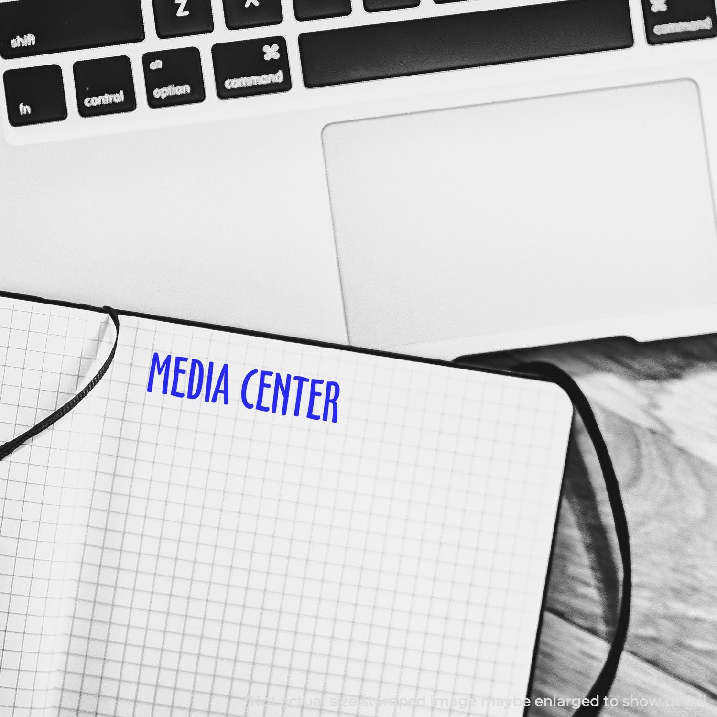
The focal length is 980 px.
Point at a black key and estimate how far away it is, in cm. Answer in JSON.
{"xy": [251, 67], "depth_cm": 26.4}
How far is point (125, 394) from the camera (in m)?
0.25
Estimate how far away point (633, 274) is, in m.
0.27
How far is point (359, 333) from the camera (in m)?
0.27
